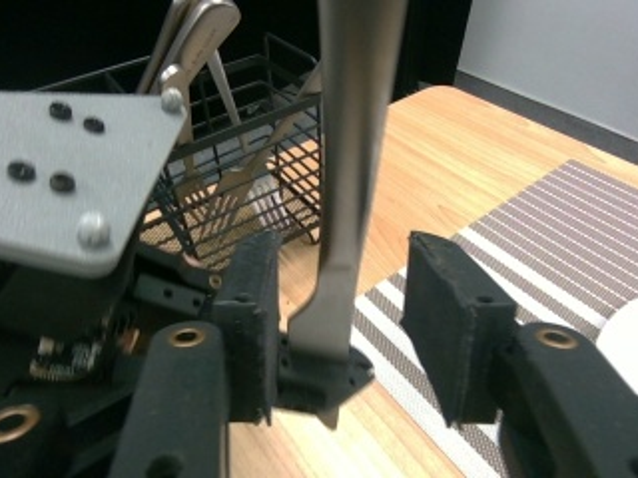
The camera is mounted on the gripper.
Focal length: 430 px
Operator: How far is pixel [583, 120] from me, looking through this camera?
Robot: I'd say 143.8 centimeters.
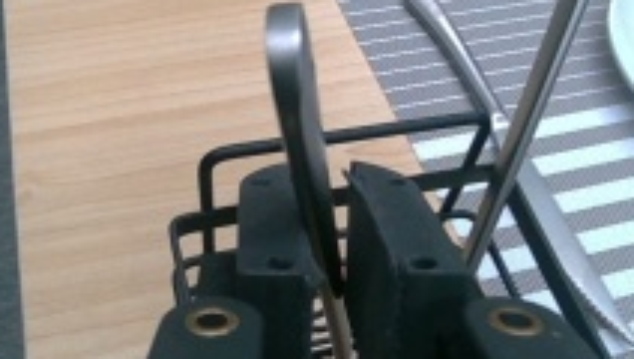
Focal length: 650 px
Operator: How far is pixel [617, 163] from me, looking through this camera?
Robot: I'd say 34.1 centimeters.
